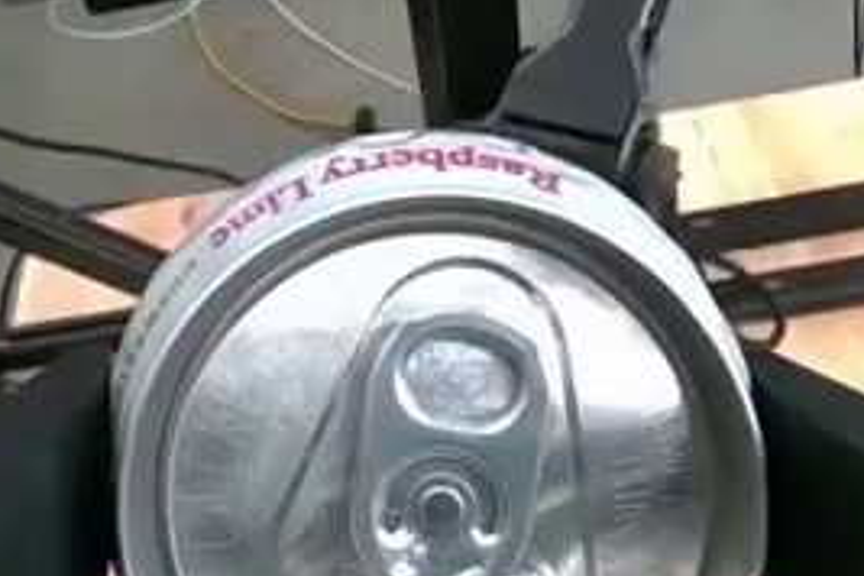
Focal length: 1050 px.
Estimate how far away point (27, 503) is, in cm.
7.7
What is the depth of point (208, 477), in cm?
8.9
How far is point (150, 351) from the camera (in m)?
0.090
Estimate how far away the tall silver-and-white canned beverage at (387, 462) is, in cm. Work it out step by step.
Actual size ~ 5.5 cm
Edges: (118, 462), (762, 462)
Apparent size = 762 - 118 = 644 px
Distance from the camera = focal length * actual size / apparent size = 1050 * 5.5 / 644 = 9.0 cm
